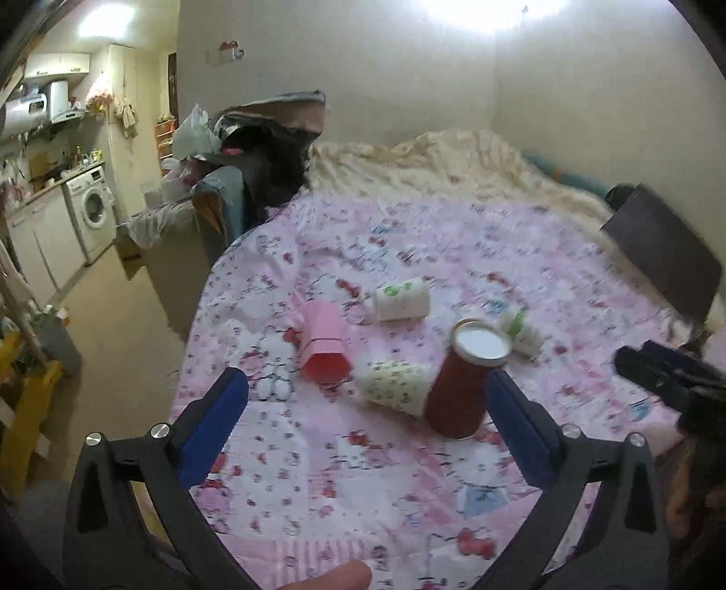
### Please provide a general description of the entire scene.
Several cup-like objects, including a pink one and a dark red one, rest on a floral bedspread in front of a gripper with blue pads. A kitchen area with a white washing machine is visible in the background on the left. Bags and fabric items are piled beside the bed.

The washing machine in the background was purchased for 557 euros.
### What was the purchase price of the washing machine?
The washing machine was purchased for 557 euros.

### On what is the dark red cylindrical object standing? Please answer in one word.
Bedspread.

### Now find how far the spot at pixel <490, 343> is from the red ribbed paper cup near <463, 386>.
0.050 m.

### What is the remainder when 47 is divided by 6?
The remainder when 47 is divided by 6 is 5.

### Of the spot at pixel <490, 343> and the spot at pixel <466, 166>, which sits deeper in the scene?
The spot at pixel <466, 166>.

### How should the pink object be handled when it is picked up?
It should be gripped gently by its sides so that it is not crushed.

